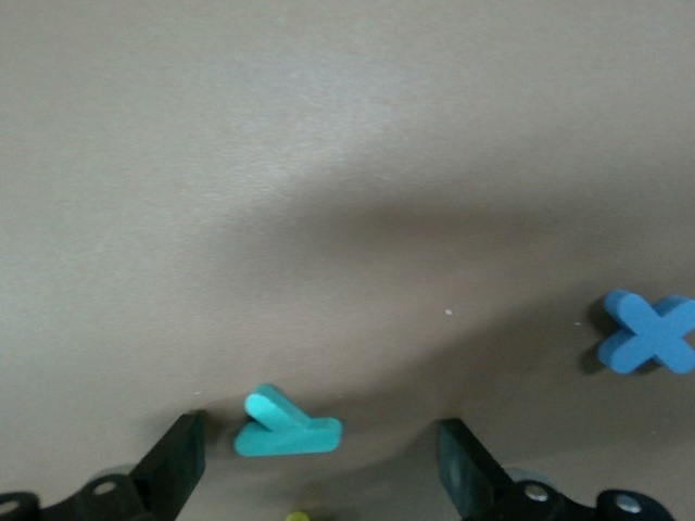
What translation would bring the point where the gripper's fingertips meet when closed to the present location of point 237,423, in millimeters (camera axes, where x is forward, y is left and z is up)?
(-18, 29, 7)

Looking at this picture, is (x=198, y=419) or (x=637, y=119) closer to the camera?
(x=637, y=119)

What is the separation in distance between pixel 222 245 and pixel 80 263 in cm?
5.0

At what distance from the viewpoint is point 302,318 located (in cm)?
13.8

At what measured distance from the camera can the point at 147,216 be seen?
136mm

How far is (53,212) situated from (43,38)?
53 millimetres

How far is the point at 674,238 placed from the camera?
12.4 centimetres

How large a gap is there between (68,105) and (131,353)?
8.3 cm

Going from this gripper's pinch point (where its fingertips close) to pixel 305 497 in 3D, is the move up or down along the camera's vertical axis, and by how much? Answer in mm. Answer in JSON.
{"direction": "down", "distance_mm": 21}

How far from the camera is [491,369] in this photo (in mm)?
136

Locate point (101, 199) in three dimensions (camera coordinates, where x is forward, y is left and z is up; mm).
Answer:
(136, 81, 22)

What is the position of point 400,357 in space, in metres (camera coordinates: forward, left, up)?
(0.137, -0.016, -0.030)

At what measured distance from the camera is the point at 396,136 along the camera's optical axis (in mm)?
125

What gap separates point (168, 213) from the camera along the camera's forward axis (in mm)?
135

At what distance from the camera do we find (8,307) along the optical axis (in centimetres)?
14.5

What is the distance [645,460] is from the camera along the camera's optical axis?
0.14 meters

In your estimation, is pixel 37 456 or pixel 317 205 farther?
pixel 37 456

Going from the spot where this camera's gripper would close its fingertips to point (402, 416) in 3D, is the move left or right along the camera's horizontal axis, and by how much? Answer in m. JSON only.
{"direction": "right", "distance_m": 0.028}

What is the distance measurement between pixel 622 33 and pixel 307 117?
91mm

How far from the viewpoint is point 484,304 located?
0.433 feet

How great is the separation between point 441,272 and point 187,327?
8.6 centimetres

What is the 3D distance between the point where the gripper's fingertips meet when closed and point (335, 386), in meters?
0.03

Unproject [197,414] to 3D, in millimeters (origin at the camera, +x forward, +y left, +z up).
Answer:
(147, 54, -52)

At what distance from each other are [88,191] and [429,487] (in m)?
0.15
